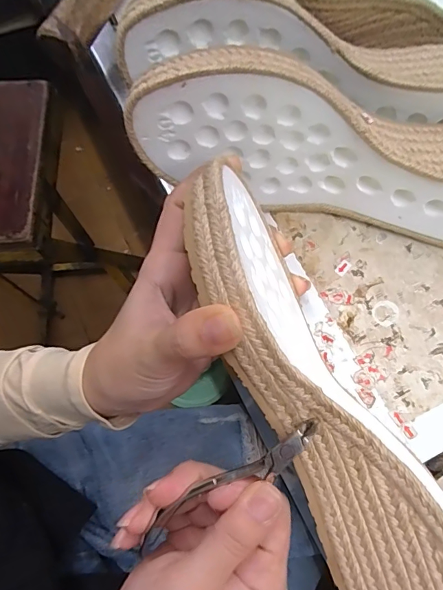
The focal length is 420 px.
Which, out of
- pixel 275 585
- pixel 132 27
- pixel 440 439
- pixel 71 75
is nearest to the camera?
pixel 275 585

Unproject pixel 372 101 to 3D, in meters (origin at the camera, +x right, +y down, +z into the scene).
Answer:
(0.099, -0.120, 0.281)

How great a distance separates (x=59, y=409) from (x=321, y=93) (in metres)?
0.223

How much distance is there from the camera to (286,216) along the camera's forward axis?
0.984 feet

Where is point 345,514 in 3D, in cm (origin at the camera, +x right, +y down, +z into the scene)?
(5.8, 10.4, 17.8)

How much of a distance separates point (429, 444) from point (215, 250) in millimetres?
171

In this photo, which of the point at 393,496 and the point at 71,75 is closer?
the point at 393,496

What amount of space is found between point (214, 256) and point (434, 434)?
17.0 centimetres

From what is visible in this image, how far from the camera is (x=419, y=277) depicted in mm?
267

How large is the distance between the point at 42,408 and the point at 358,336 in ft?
0.640

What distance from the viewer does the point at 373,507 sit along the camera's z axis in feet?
0.561

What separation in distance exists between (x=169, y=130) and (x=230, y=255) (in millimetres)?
100

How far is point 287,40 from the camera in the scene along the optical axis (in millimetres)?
271

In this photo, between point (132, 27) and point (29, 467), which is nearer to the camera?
point (132, 27)

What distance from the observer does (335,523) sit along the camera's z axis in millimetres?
179

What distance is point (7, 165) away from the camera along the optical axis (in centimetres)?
71.1

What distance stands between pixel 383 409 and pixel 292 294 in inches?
3.55

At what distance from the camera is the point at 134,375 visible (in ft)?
0.681

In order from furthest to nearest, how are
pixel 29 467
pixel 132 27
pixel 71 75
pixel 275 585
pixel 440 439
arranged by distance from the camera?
pixel 71 75, pixel 29 467, pixel 132 27, pixel 440 439, pixel 275 585

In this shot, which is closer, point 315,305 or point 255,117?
point 255,117

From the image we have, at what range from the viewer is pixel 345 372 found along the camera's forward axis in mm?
251

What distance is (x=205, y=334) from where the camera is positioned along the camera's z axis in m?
0.177

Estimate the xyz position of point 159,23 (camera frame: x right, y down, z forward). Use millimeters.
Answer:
(-29, -137, 252)
